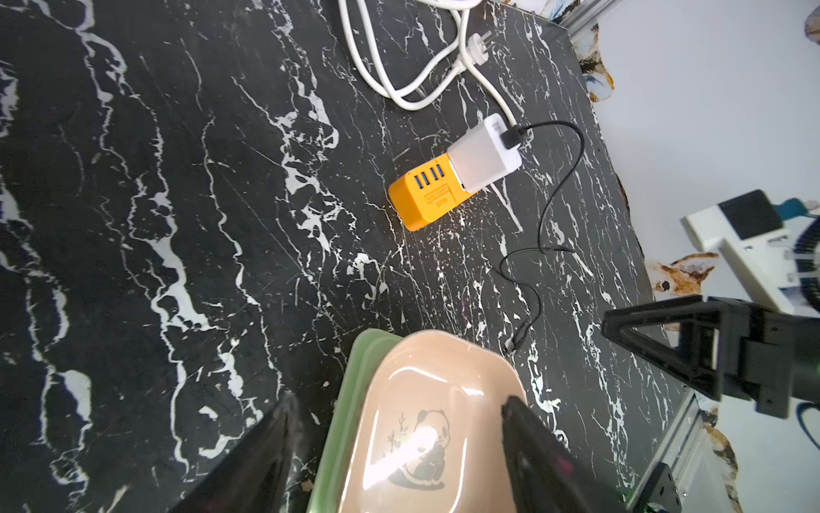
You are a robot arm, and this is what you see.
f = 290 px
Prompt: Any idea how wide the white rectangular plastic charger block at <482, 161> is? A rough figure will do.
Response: 5 cm

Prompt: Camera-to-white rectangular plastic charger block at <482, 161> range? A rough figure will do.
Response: 26 cm

